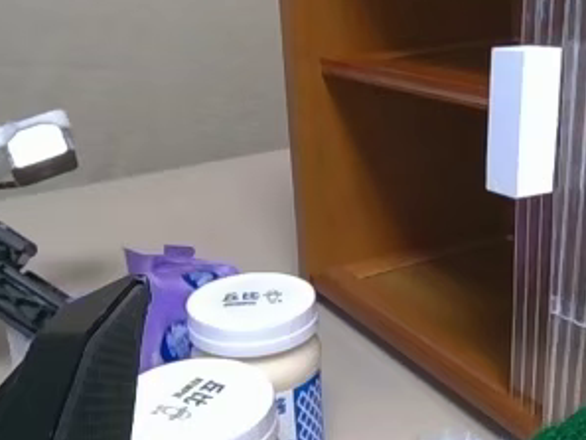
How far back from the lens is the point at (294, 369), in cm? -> Approx. 30.9 centimetres.
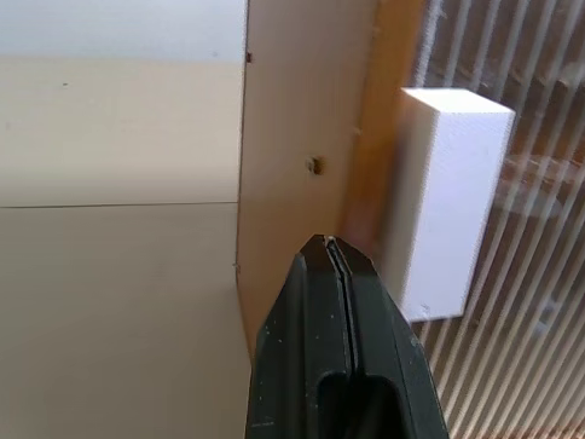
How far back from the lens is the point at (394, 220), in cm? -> Approx. 11.0 centimetres.
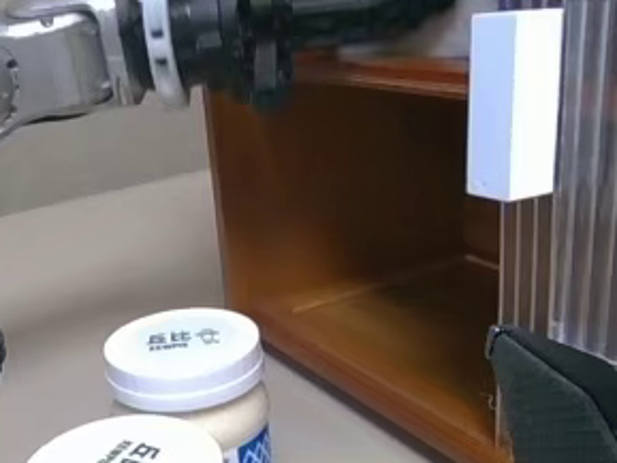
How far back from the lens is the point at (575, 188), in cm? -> Approx. 26.5 centimetres.
